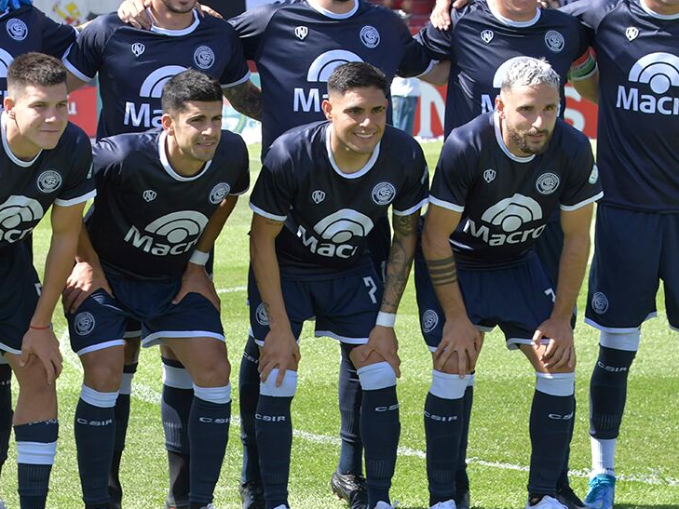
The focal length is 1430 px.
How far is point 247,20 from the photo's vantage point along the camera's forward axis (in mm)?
6626

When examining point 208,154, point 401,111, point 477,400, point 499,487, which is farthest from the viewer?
point 401,111

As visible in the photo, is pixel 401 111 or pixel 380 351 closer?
pixel 380 351

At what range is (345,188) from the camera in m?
5.85

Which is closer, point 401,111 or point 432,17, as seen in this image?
point 432,17

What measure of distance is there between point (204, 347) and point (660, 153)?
224 centimetres

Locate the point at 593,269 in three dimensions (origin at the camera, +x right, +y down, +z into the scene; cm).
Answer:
(114, 7, 654)

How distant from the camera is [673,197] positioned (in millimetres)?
6487

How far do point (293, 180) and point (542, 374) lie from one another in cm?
132

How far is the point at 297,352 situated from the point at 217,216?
0.66 metres

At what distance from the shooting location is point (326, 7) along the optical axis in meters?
6.48

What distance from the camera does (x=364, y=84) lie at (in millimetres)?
5610

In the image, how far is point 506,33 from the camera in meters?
6.45

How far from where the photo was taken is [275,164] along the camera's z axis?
19.0 ft

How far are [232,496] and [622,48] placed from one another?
8.85 feet

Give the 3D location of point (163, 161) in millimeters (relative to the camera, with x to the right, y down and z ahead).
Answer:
(-706, -374, 5718)

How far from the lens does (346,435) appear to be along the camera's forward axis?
6496 millimetres

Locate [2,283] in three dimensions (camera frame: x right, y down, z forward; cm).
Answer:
(-137, 12, 575)

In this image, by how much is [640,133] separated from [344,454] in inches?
77.3

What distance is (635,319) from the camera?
6.43 metres

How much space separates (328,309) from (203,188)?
0.75 metres

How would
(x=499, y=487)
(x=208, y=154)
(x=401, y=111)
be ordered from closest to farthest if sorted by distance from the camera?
(x=208, y=154)
(x=499, y=487)
(x=401, y=111)
